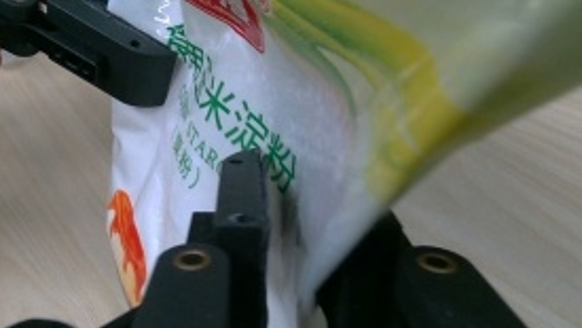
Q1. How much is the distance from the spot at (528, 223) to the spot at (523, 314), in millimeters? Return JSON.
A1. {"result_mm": 38}

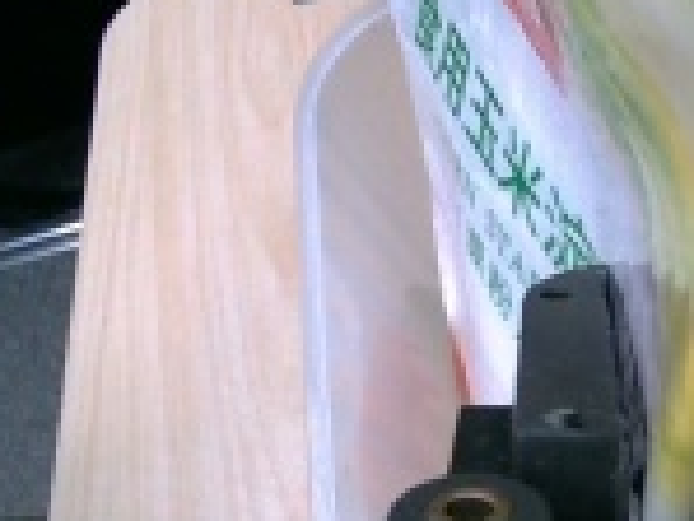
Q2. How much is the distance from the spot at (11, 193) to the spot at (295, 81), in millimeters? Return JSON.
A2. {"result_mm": 1034}

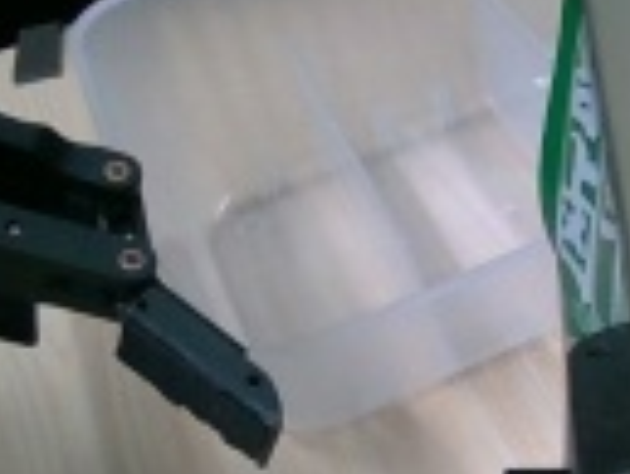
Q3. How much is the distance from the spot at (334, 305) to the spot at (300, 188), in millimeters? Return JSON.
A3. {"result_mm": 66}

